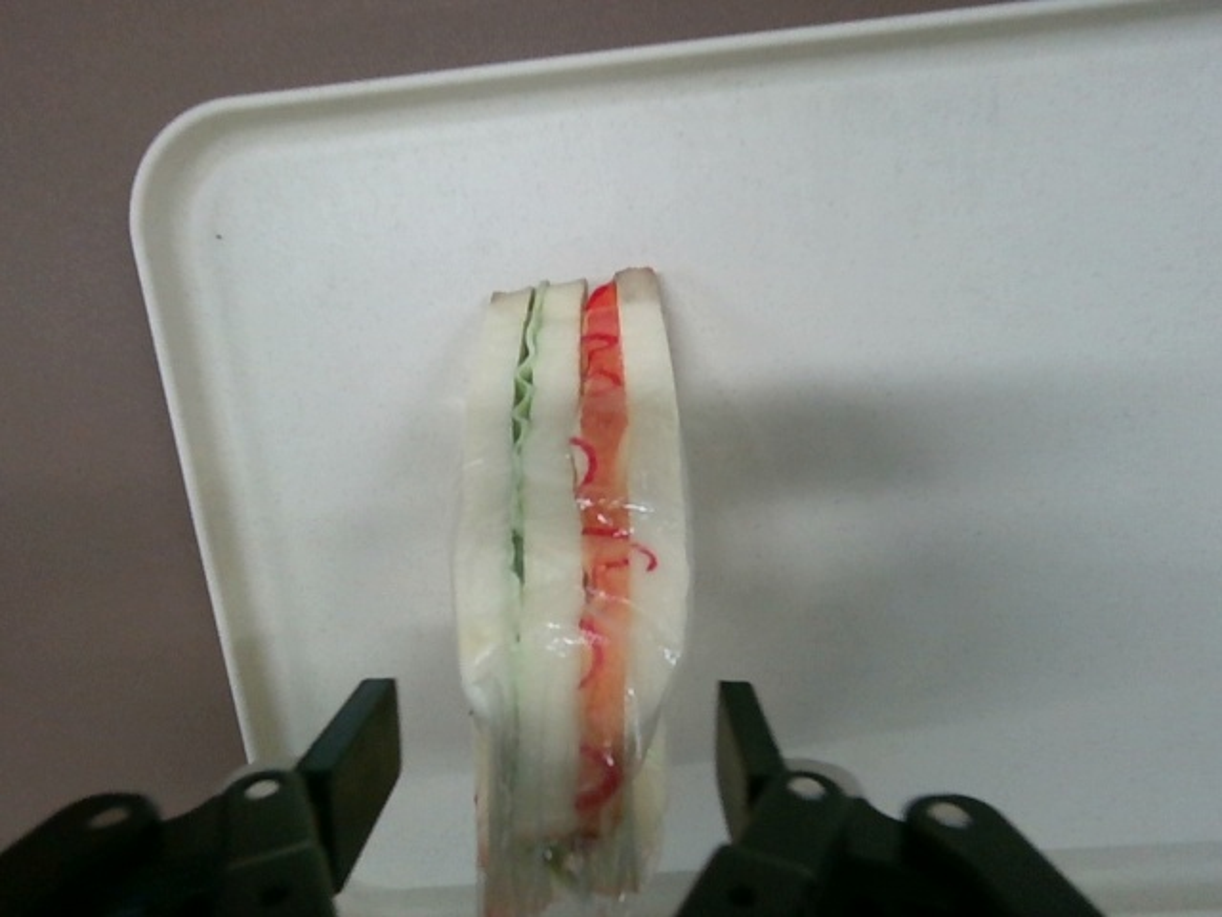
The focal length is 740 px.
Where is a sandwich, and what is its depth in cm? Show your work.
Position in the image: (575, 575)
Opposite edges: (455, 600), (688, 586)
Size in pixels = √((688 − 455)² + (600 − 586)²) = 233 px
Real size ≈ 4.7 cm
Distance = focal length × real size ÷ size in pixels = 740 × 4.7 ÷ 233 = 14.9 cm
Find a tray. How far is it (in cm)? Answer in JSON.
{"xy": [917, 287], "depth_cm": 20.3}
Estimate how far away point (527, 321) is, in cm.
19.7
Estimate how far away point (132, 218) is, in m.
0.198
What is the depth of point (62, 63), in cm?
20.1
